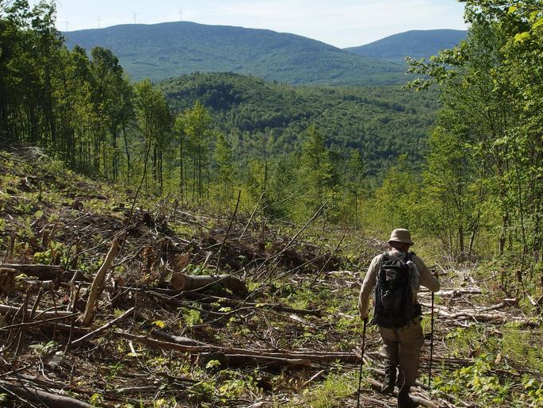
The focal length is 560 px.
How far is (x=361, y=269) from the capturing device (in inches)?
555

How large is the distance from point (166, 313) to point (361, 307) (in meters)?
3.43

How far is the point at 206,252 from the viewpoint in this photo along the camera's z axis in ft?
39.2

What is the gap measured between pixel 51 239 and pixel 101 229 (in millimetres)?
1665

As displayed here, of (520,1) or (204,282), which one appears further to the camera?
(204,282)

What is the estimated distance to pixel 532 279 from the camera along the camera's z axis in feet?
44.1

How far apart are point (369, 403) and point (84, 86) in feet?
135

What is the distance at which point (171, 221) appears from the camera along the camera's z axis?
14264mm

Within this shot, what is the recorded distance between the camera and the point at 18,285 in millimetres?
7710

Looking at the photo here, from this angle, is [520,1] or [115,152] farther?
[115,152]

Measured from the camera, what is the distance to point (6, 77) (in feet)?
128

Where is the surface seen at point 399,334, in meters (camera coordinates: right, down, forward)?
(1.43, 1.45, 6.11)

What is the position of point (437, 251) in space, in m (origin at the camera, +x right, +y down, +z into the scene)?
(8.37, 2.37, 27.48)

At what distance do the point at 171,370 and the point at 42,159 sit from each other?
17.7 metres

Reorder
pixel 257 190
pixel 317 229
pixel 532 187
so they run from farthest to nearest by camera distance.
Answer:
1. pixel 257 190
2. pixel 317 229
3. pixel 532 187

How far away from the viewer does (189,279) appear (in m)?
9.24

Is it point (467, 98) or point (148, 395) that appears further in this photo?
point (467, 98)

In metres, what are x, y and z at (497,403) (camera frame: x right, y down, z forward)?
(2.57, 2.27, 6.20)

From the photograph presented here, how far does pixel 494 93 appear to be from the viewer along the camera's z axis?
18925 mm

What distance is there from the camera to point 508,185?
15491mm

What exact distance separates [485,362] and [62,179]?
17418 mm

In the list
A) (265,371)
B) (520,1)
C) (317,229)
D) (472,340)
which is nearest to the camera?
(520,1)

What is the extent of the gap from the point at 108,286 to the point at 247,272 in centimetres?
411
